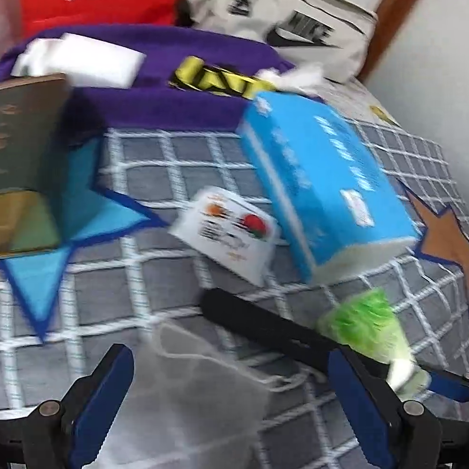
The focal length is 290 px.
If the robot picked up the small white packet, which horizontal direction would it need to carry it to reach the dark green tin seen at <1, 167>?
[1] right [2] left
2
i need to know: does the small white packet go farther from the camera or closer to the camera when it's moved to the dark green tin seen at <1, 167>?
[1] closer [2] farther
1
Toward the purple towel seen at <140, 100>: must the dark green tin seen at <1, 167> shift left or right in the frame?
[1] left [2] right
2
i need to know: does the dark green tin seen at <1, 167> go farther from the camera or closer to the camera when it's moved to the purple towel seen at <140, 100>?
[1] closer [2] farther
2
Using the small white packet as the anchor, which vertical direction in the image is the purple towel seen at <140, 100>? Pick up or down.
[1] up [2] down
1
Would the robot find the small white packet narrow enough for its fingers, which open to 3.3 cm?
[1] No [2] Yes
1
